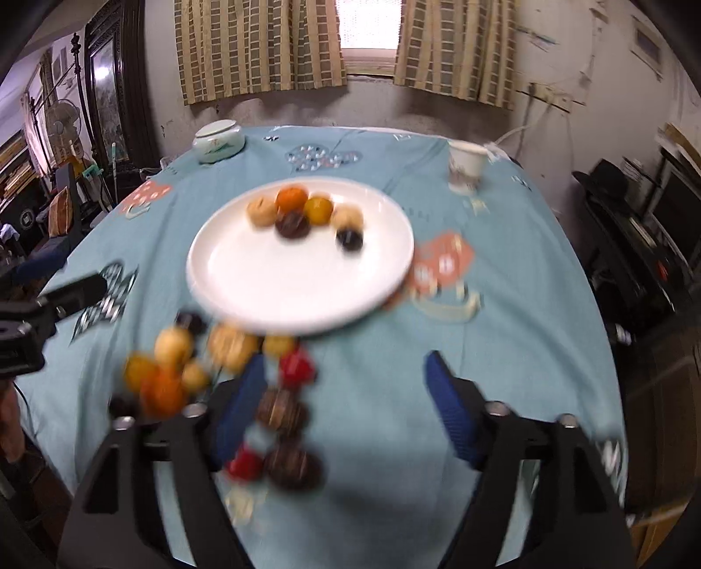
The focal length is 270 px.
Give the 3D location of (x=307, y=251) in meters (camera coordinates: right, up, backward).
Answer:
(-0.046, 0.040, -0.308)

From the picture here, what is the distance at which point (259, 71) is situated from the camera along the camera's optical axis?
0.813 m

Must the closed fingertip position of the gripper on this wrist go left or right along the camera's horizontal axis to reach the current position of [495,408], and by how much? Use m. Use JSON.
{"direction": "right", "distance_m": 0.046}

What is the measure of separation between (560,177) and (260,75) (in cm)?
140.8

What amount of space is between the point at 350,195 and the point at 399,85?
2.531 ft

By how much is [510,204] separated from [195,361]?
0.486 m

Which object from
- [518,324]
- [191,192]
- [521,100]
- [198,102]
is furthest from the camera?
[198,102]

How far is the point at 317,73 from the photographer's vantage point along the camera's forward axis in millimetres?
810

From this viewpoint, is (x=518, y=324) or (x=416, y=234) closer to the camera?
(x=518, y=324)

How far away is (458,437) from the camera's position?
0.238 ft

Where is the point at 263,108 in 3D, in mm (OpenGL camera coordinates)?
(-398, 851, -1040)

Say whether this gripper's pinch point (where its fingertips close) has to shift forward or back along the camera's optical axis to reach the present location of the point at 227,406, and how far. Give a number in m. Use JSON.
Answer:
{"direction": "back", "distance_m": 0.055}

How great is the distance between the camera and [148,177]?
1.028 m

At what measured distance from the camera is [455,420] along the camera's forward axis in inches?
3.02

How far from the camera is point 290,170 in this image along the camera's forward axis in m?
0.470

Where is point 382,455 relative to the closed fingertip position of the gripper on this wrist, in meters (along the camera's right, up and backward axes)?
(0.024, -0.087, -0.037)

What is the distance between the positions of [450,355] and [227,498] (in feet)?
0.716

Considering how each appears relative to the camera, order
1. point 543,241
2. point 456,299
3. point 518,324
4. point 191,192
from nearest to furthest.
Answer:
1. point 518,324
2. point 456,299
3. point 543,241
4. point 191,192

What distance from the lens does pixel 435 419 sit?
18.2 cm

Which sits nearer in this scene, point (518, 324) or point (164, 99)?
point (518, 324)

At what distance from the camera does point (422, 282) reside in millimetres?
282

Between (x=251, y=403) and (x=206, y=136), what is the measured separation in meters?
0.643

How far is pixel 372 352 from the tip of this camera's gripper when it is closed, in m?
0.098

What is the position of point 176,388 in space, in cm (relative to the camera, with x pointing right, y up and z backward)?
(-13.3, -8.0, -16.9)

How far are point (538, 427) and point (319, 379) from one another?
0.173 metres

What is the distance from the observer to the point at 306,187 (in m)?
0.368

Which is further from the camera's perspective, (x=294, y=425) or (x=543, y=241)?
(x=543, y=241)
